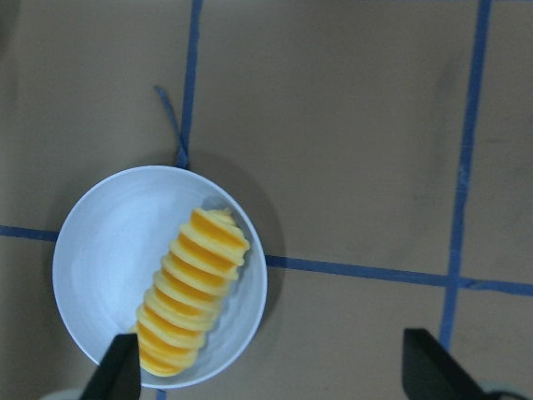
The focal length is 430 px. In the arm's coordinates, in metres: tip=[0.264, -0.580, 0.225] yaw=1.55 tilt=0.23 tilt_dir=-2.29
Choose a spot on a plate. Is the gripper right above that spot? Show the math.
Plate: at (117, 233)
Where the gripper would land: (297, 257)
Error right in the picture: about -0.171 m
Error up in the picture: about 0.023 m
Picture right, in the arm's axes = (cos(yaw), sin(yaw)) = (cos(1.55), sin(1.55)) = (0.021, 1.000)
Picture up, in the arm's axes = (-sin(yaw), cos(yaw)) = (-1.000, 0.021)
Move = error right * picture right + error up * picture up = -0.171 * (0.021, 1.000) + 0.023 * (-1.000, 0.021) = (-0.027, -0.171) m
Goal = tip + move = (0.264, -0.580) + (-0.027, -0.171) = (0.237, -0.751) m
Distance to move = sqrt((-0.027)^2 + (-0.171)^2) = 0.173 m
Lined up (within 0.02 m)? 0.173 >= 0.02, so no
